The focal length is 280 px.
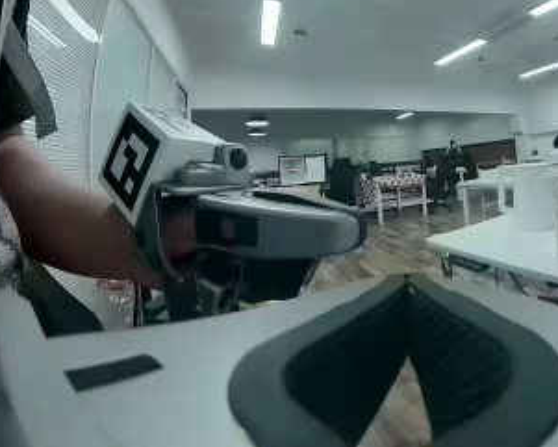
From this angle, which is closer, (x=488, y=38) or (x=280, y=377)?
(x=280, y=377)

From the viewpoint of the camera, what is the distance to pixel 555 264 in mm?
469

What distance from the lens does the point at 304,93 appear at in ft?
16.526

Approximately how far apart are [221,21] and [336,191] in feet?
11.673

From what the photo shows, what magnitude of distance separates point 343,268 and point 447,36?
4993mm

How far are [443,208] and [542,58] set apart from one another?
418.0 cm

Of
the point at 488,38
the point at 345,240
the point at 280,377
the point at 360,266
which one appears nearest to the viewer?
the point at 280,377

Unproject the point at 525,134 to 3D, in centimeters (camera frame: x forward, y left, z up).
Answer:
(442.6, -542.0, 175.5)

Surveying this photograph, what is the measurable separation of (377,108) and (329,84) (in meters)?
1.121

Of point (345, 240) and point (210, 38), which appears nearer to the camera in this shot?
point (345, 240)

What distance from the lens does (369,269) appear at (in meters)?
2.851

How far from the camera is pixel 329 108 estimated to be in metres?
5.107

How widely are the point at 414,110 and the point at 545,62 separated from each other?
3.323 metres

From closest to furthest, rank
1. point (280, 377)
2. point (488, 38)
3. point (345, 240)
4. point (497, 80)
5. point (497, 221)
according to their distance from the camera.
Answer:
point (280, 377)
point (345, 240)
point (497, 221)
point (488, 38)
point (497, 80)

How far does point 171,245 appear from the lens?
22.0cm

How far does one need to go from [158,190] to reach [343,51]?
5.971 m

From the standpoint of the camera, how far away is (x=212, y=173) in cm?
23.4

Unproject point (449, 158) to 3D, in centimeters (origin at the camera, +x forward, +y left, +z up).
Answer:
(421.8, -292.1, 103.9)

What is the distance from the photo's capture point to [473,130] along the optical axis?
483.7 centimetres

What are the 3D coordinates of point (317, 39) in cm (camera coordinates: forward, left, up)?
(475.8, -50.8, 348.9)

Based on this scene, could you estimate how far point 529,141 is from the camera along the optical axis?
4.336 m

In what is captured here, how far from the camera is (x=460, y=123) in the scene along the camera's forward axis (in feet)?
16.252

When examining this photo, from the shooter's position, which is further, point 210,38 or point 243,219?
point 210,38
